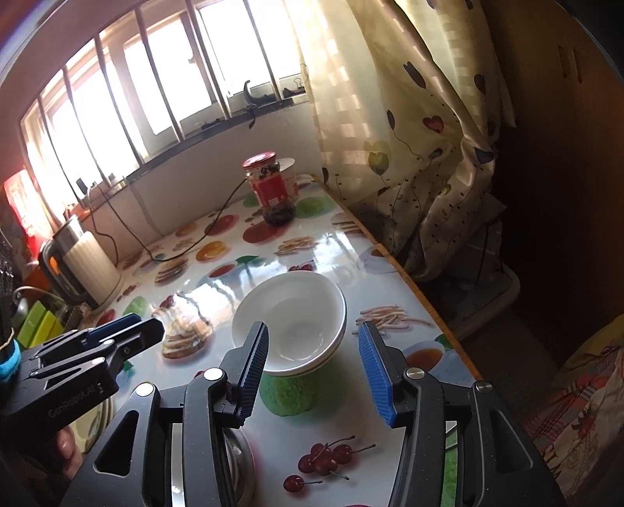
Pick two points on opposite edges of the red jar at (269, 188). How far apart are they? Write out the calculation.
Physical size ≈ 5.6 cm
Edge pixels: (255, 194), (284, 184)
Size in the image = √((284 − 255)² + (194 − 184)²) = 31 px
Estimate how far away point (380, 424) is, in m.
0.166
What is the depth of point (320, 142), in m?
0.513
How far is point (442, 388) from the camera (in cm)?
6.6
